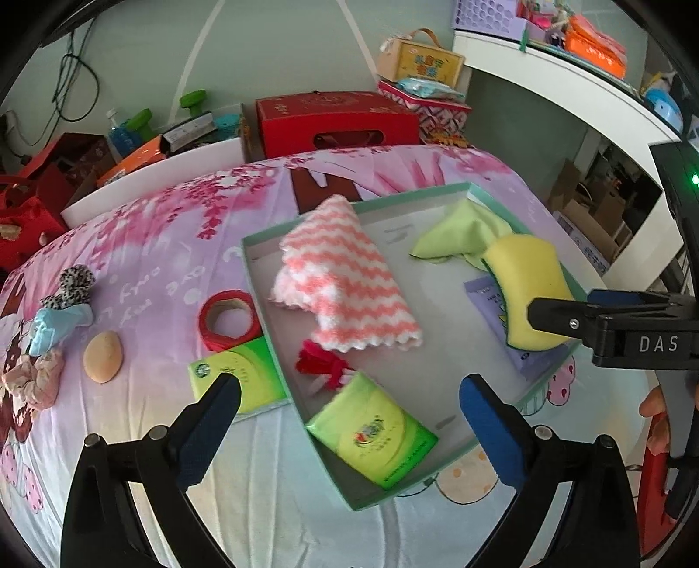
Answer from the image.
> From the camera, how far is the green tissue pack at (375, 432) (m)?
The green tissue pack at (375, 432) sits about 0.135 m away.
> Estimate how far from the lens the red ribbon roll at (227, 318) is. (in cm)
The camera is 21.0 cm from the red ribbon roll at (227, 318).
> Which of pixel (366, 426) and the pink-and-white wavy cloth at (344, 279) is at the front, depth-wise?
That's pixel (366, 426).
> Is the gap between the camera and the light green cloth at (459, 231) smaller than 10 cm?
Nope
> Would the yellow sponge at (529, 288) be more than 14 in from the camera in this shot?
Nope
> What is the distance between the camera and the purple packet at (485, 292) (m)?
It's about 0.221 m away.
